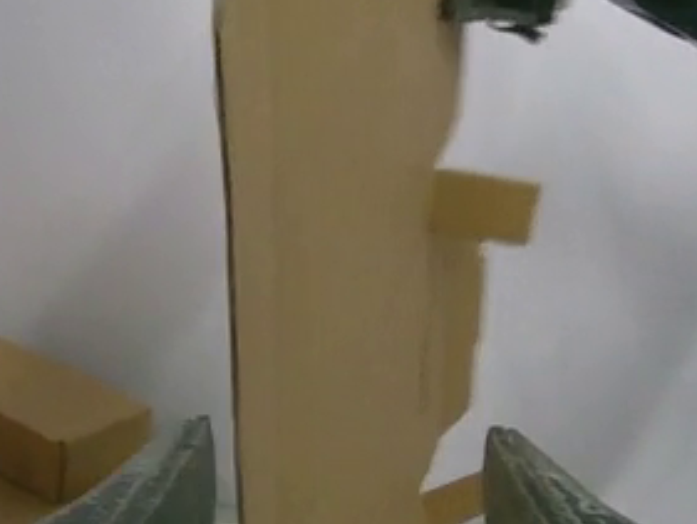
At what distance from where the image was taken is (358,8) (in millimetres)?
232

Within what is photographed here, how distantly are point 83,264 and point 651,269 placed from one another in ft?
1.617

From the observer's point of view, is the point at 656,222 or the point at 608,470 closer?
the point at 656,222

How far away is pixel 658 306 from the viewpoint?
0.837 meters

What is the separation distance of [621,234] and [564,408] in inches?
6.48

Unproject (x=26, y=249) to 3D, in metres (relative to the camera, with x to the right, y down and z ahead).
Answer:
(-0.284, -0.010, 0.860)

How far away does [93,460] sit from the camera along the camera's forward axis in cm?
72.0

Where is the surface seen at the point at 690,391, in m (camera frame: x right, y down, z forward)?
(0.305, 0.115, 0.857)

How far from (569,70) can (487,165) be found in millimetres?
99

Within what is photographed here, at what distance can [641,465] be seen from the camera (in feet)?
2.885

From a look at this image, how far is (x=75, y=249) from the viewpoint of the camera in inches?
33.69

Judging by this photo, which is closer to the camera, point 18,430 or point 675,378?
point 18,430

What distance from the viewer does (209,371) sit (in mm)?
876

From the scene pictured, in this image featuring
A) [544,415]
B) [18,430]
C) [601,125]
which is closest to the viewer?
[18,430]

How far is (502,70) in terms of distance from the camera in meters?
0.792

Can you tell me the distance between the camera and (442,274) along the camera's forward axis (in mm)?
374

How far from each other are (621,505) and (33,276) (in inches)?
22.68
